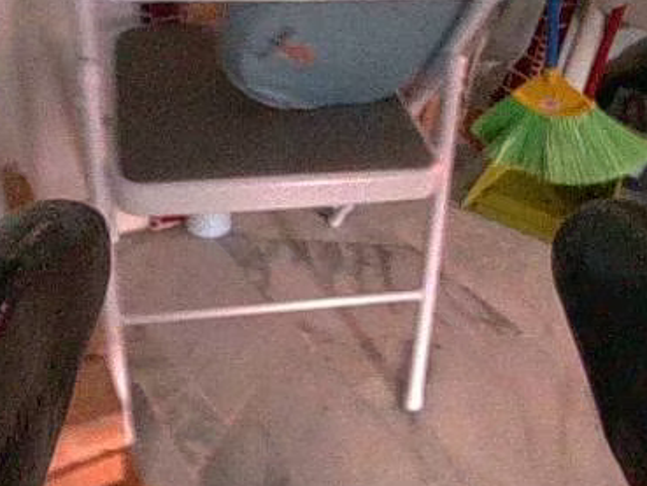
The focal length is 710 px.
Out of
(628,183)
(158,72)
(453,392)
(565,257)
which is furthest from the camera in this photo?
(628,183)

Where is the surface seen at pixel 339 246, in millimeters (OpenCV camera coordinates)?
(27, 6, 1258)

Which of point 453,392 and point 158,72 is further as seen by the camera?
point 453,392

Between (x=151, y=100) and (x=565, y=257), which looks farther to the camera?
(x=151, y=100)

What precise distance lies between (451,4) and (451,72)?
0.10 metres

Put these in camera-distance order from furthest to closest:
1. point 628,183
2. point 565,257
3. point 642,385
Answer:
point 628,183, point 565,257, point 642,385

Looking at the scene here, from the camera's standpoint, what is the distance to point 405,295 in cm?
93.5

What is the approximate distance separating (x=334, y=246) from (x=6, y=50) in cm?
62.3

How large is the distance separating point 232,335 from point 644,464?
1.01 m

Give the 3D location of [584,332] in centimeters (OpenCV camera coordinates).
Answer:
(3.5, 1.2, 9.9)

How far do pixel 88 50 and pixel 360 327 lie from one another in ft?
2.02

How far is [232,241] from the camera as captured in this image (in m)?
1.24

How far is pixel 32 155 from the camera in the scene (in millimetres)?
1020

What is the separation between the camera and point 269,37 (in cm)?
72.1

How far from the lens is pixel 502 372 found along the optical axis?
42.61 inches

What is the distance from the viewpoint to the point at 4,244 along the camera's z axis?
7.9 cm

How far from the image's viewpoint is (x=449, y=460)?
96.8 cm

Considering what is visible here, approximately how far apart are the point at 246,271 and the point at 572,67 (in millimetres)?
847

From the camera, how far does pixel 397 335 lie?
110.9cm

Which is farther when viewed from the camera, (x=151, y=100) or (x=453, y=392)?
(x=453, y=392)

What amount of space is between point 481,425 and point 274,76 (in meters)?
0.56

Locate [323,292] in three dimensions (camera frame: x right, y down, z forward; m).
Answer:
(-0.001, 0.080, 1.167)

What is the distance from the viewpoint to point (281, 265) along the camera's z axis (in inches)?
47.44
